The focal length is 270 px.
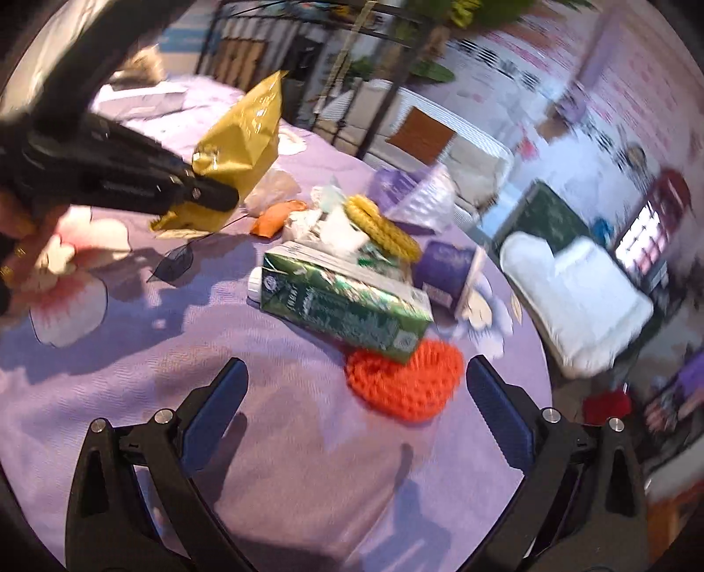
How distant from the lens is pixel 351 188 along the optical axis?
39.6 centimetres

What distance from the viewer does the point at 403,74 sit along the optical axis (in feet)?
2.152

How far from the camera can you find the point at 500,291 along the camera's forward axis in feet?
1.170

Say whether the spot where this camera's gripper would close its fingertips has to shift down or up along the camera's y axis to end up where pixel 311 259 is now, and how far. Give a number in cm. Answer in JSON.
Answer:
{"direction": "up", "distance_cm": 5.5}

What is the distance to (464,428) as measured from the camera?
0.190 m

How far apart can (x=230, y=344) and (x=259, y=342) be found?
0.020 meters

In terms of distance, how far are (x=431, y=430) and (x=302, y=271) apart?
151 mm

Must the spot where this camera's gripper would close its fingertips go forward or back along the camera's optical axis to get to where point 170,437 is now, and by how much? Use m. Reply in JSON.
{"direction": "back", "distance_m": 0.074}

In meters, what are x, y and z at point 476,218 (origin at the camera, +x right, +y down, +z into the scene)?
(0.585, -0.331, 1.220)

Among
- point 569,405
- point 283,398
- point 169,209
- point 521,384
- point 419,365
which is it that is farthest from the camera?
point 569,405

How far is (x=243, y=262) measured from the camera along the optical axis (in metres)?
0.222

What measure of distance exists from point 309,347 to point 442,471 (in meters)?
0.135

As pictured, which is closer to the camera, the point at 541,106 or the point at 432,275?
the point at 432,275

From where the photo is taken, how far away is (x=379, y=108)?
751 millimetres

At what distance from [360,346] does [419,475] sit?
0.102 meters

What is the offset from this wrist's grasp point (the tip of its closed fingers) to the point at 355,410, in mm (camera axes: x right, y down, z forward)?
(-2, 49, 43)

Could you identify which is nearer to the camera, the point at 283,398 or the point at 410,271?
the point at 283,398

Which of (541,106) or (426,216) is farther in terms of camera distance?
(541,106)

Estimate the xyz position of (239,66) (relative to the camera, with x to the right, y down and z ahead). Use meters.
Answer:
(-0.573, -1.061, 0.901)

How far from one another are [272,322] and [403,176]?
21.1 centimetres

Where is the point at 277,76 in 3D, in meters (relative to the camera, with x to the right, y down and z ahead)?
(-0.059, -0.154, 0.150)

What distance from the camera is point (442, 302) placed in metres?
0.262

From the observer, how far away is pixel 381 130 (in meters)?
1.651

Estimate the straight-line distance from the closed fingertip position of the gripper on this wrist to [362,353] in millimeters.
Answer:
71

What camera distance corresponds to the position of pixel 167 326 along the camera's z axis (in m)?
0.148

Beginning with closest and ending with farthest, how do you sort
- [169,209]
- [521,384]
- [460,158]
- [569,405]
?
[169,209] → [521,384] → [569,405] → [460,158]

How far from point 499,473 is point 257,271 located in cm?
26.1
